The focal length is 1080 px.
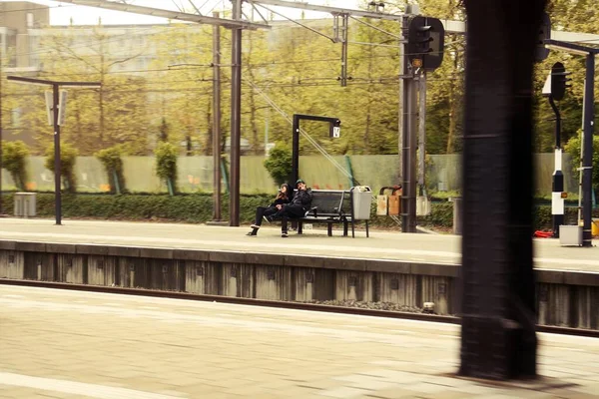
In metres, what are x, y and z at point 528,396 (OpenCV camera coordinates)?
(1.17, 1.01, 5.52)

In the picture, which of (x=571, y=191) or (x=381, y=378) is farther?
(x=571, y=191)

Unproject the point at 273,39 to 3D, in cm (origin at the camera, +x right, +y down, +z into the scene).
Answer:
(-126, -765, 5138)

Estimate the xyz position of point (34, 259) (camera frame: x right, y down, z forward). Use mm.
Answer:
(-5217, 1189, 21172)

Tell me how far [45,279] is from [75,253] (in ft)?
3.69

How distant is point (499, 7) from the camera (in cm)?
600

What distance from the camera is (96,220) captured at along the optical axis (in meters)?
39.8

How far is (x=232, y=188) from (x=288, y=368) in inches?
977

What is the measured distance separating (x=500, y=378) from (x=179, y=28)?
43.0 meters

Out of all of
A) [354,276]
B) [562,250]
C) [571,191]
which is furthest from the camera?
[571,191]

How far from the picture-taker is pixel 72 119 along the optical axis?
51.5 m

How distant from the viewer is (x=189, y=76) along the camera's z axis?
47406 millimetres

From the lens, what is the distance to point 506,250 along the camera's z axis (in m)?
6.04

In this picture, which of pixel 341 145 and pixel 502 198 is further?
pixel 341 145

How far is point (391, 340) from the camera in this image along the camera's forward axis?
28.8 feet

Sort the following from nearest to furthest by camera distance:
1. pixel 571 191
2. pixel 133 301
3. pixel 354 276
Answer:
pixel 133 301 < pixel 354 276 < pixel 571 191

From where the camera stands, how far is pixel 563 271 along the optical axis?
1455cm

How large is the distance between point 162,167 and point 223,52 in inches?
248

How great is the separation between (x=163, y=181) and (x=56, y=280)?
22.1m

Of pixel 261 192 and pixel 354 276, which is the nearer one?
pixel 354 276

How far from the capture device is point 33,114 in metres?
52.0

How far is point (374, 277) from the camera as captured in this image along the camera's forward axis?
54.0ft

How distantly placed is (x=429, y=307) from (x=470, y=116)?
9.63 meters
